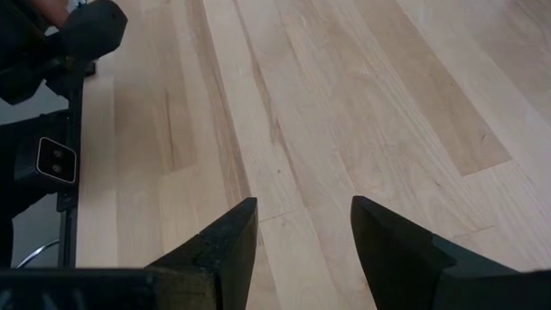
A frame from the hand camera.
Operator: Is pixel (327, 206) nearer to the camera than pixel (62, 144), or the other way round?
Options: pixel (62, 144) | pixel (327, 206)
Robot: pixel (327, 206)
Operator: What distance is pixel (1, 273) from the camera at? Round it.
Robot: 3 centimetres
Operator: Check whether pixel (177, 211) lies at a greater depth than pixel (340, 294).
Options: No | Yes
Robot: Yes
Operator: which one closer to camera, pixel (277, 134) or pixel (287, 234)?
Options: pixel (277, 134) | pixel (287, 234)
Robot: pixel (287, 234)
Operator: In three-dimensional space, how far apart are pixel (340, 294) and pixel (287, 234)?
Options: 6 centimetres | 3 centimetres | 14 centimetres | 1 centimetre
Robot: 6 centimetres
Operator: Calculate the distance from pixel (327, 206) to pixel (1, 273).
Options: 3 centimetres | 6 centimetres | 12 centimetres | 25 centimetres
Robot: 25 centimetres
